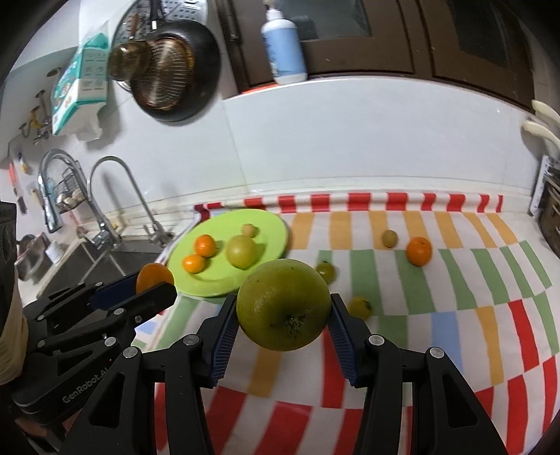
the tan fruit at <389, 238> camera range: 29.8 centimetres
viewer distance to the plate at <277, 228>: 37.3 centimetres
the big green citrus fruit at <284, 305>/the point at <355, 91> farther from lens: the point at <355, 91>
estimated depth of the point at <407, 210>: 36.7 centimetres
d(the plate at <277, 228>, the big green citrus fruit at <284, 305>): 28.3 centimetres
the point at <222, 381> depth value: 19.6 centimetres
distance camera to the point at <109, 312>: 9.1 centimetres
